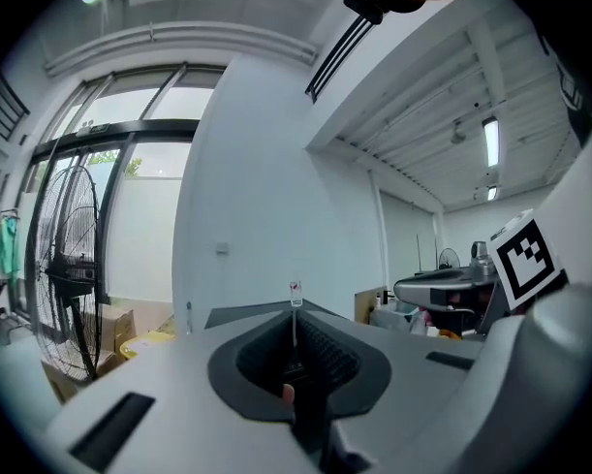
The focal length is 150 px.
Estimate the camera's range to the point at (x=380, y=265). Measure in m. 1.885 m or so.
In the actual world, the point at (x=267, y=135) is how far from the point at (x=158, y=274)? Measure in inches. About 73.7 in.
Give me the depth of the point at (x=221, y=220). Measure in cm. Roughly 114.4 cm.
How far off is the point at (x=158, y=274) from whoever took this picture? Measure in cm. Around 108.9 cm.
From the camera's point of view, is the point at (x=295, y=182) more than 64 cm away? Yes
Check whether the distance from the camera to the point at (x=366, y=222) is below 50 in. No
